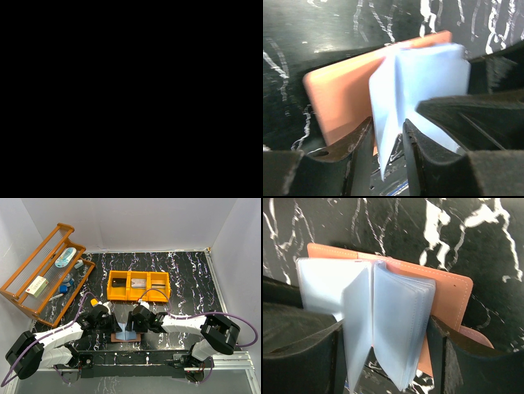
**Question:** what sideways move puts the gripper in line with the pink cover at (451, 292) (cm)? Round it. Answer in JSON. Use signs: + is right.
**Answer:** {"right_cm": 4}

